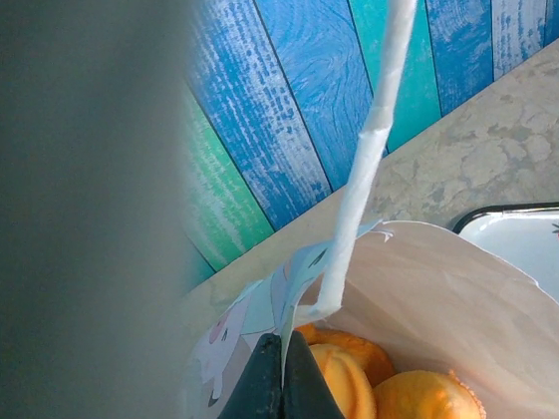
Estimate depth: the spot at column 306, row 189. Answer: The spot at column 306, row 189 lies at roughly 509 mm from the camera.
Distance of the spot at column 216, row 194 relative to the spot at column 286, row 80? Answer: The Euclidean distance from the spot at column 286, row 80 to the spot at column 216, row 194 measures 150 mm.
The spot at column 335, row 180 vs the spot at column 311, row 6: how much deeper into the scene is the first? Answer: From the camera, the spot at column 335, row 180 is more distant than the spot at column 311, row 6 by 123 mm.
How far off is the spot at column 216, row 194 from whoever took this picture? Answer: The spot at column 216, row 194 sits 458 mm from the camera.
